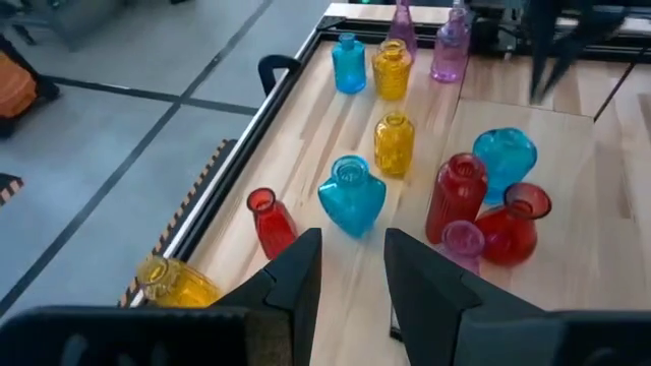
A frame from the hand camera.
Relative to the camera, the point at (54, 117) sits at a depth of 224.3cm.
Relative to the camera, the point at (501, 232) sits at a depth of 34.8cm.
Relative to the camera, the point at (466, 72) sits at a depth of 67.2cm.
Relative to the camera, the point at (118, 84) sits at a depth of 239.4cm.
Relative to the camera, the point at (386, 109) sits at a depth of 63.7cm.
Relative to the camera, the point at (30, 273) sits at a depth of 152.2cm.
